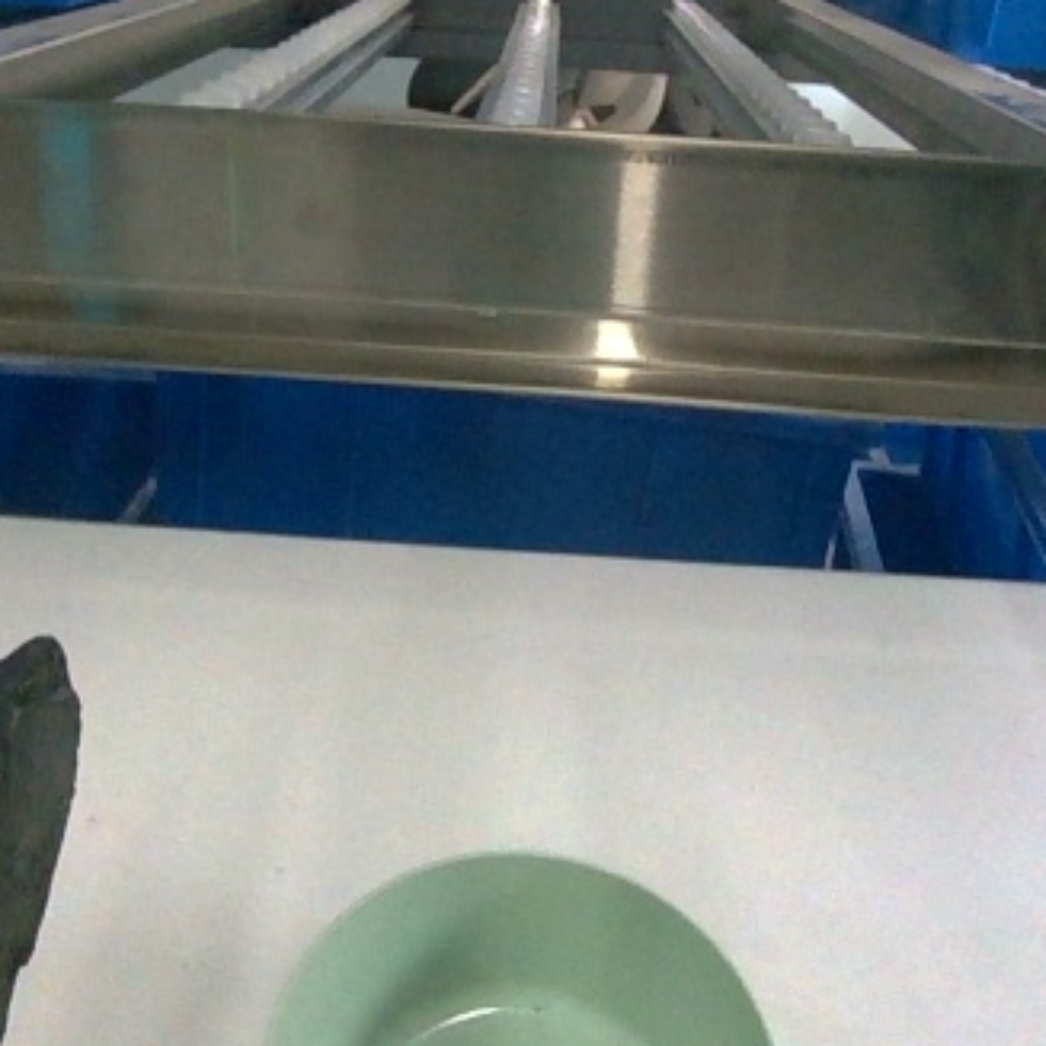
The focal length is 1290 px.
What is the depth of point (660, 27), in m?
1.208
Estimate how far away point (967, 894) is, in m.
0.391
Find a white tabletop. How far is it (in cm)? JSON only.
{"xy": [407, 663], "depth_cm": 47.4}
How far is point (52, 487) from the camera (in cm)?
121.1
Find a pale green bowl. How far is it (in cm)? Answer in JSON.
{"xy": [526, 1012], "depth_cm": 34.7}
